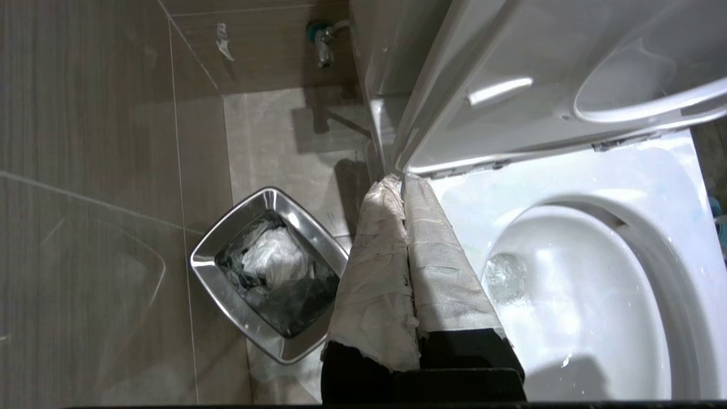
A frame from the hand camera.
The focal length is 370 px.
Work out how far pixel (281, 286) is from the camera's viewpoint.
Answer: I'd estimate 23.1 in.
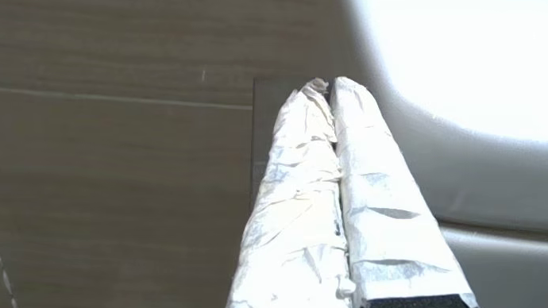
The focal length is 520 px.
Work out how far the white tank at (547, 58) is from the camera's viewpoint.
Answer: I'd estimate 6.1 in.
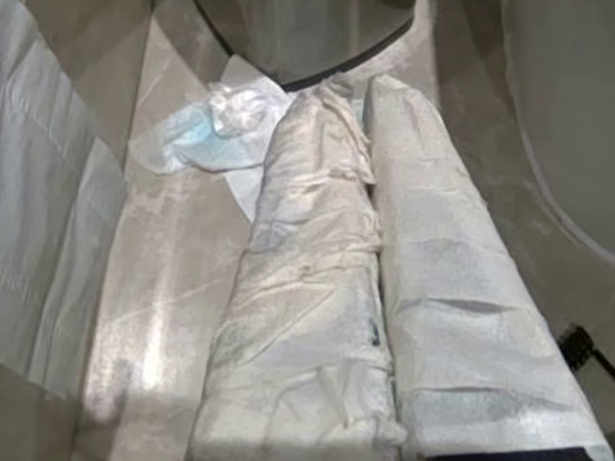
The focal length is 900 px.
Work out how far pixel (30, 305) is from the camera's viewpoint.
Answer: I'd estimate 13.4 in.
